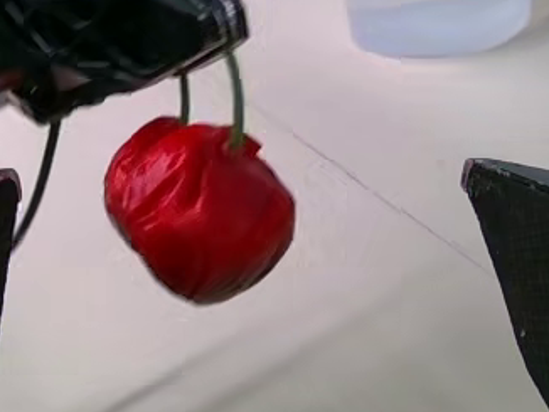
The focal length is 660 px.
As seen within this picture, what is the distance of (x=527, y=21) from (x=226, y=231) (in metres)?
0.548

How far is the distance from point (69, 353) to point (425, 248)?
0.731ft

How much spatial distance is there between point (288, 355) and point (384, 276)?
75mm

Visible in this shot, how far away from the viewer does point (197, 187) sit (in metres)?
0.110

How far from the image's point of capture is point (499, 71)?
53.6 centimetres

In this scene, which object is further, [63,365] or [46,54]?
[63,365]

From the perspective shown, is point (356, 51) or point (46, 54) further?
point (356, 51)

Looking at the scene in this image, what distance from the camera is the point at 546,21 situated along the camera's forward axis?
22.73 inches

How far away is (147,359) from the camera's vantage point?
38.7 cm

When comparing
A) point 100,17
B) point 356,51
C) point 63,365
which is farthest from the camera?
point 356,51

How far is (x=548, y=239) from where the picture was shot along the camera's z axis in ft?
0.287

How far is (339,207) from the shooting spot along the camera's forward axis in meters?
0.451

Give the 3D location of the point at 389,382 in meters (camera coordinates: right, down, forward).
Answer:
(0.056, 0.087, 0.349)

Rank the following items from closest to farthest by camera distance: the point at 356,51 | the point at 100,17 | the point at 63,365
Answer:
the point at 100,17, the point at 63,365, the point at 356,51

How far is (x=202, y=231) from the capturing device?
0.358 feet

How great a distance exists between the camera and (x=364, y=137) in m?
0.504

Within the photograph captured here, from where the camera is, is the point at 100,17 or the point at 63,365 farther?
the point at 63,365

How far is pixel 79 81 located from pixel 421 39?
0.466m

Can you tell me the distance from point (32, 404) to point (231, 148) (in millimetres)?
319

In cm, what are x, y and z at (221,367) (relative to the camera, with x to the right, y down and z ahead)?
(-3.0, 8.9, 37.4)

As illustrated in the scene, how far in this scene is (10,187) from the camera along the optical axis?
95 mm

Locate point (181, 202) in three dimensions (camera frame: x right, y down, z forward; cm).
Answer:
(-1.6, -0.1, 11.0)

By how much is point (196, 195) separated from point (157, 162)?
10mm
